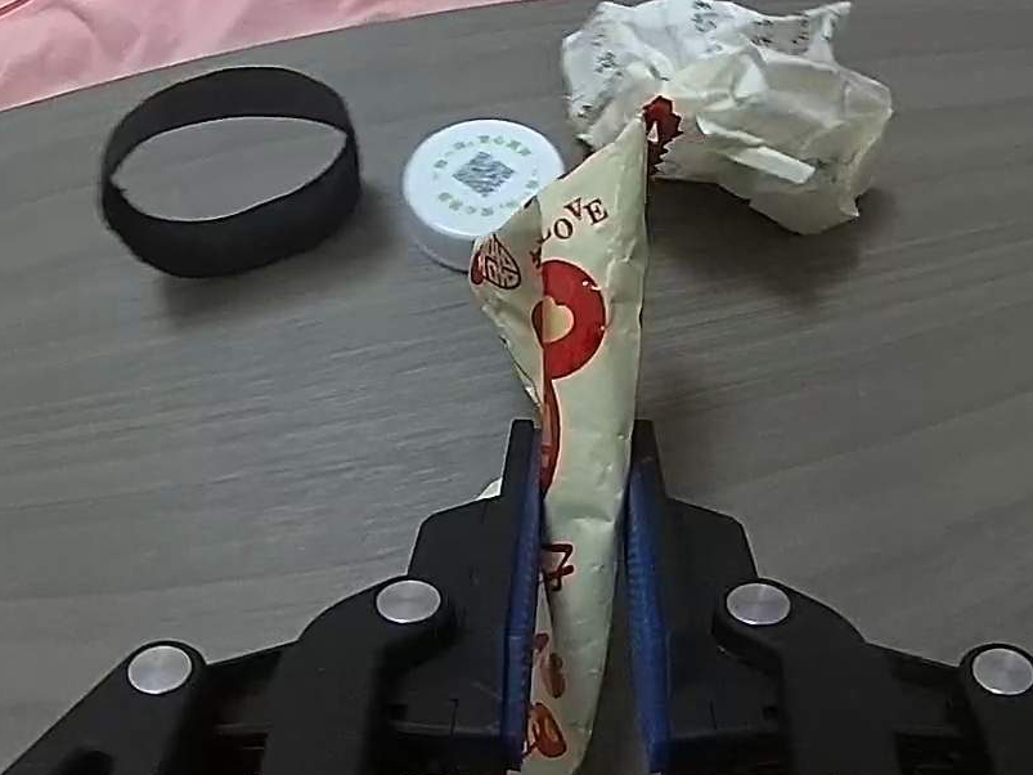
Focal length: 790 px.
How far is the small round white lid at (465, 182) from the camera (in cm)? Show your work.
Real size ≈ 4.0 cm
Edges: (410, 237), (524, 125)
Size in pixels = √((524 − 410)² + (237 − 125)²) = 160 px
Depth = focal length × real size ÷ size in pixels = 790 × 4.0 ÷ 160 = 19.8 cm
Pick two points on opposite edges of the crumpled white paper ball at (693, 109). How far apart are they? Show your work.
Real size ≈ 7.8 cm
Edges: (566, 103), (887, 120)
Size in pixels = √((887 − 566)² + (120 − 103)²) = 321 px
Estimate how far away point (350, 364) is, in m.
0.169
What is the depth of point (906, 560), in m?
0.147
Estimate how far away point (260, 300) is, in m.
0.177
